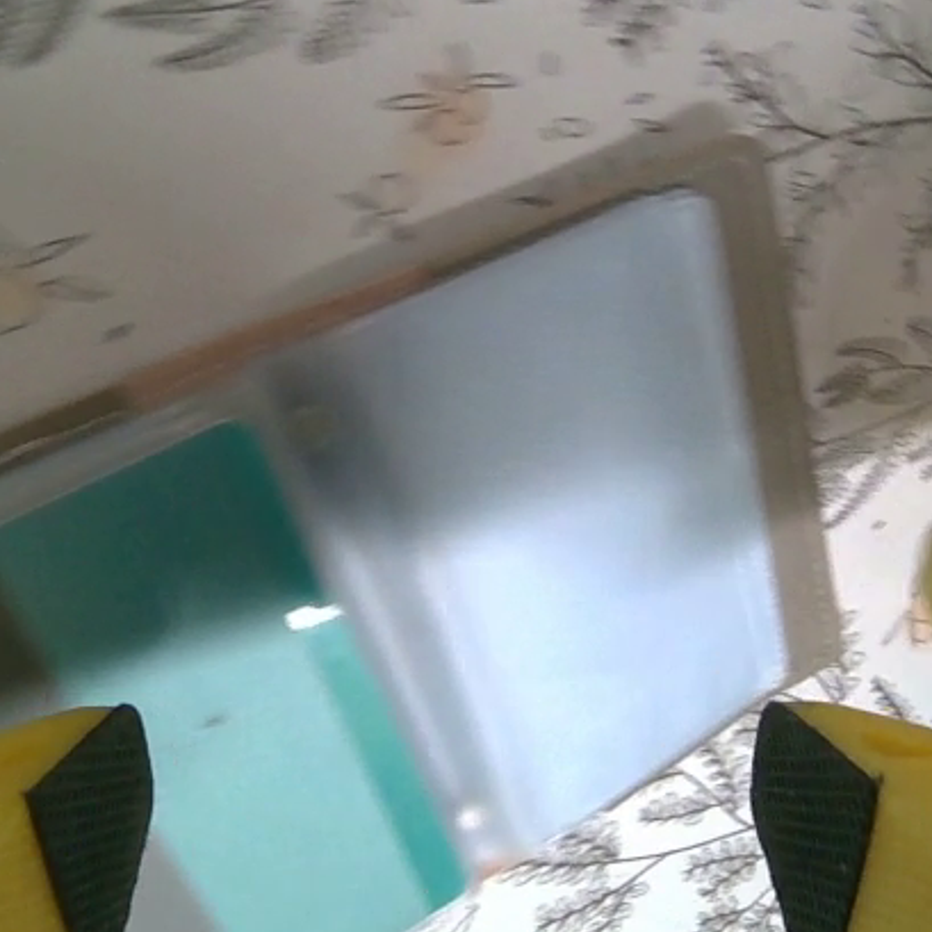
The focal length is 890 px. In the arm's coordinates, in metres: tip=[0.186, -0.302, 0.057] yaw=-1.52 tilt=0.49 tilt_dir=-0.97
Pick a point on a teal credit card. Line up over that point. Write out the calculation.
Teal credit card: pixel (158, 591)
Going straight down, the gripper lands at: (344, 617)
Gap right in the picture ~ -0.026 m
Gap up in the picture ~ 0.008 m
Picture right, in the arm's axes = (cos(yaw), sin(yaw)) = (cos(-1.52), sin(-1.52)) = (0.051, -0.999)
Picture up, in the arm's axes = (-sin(yaw), cos(yaw)) = (0.999, 0.051)
Move = gap right * picture right + gap up * picture up = -0.026 * (0.051, -0.999) + 0.008 * (0.999, 0.051) = (0.007, 0.026) m
Target = tip + move = (0.186, -0.302) + (0.007, 0.026) = (0.193, -0.276) m
Distance to move = sqrt(0.007**2 + 0.026**2) = 0.027 m
Lined up before moving (within 0.02 m)? 0.027 >= 0.02, so no
